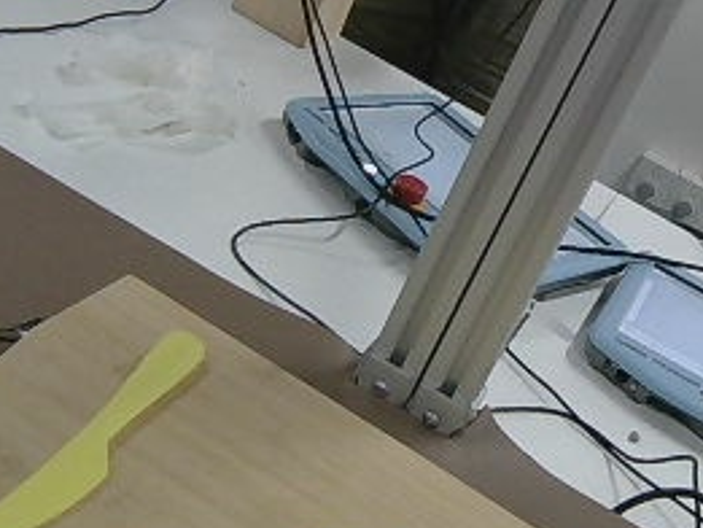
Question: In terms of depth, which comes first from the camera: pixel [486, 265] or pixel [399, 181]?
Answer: pixel [486, 265]

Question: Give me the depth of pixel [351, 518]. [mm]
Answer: 590

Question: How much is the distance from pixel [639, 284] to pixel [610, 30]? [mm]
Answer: 568

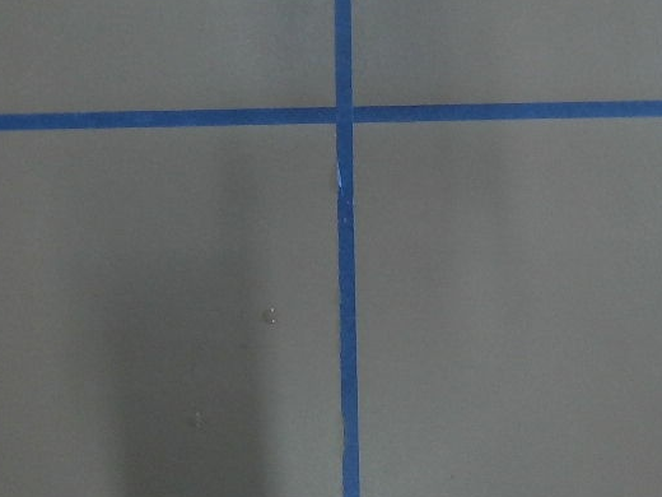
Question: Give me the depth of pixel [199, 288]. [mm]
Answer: 354

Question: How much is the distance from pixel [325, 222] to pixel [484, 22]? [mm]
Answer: 155

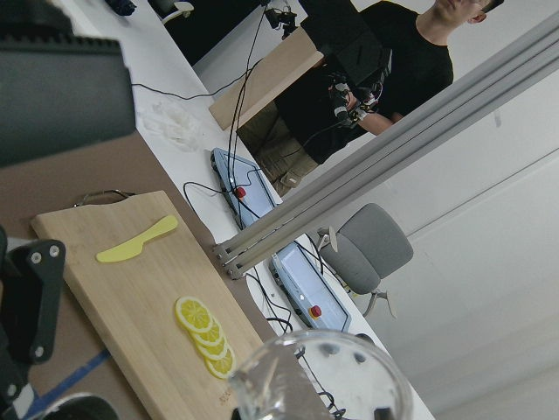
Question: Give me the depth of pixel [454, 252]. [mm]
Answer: 2458

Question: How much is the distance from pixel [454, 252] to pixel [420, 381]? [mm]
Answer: 920

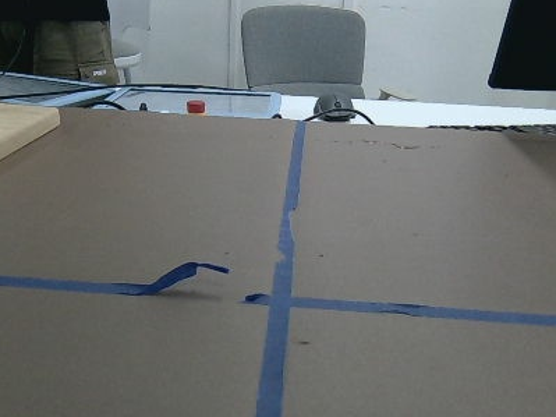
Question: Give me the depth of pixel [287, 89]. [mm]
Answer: 2182

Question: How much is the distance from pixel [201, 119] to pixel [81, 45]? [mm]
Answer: 1113

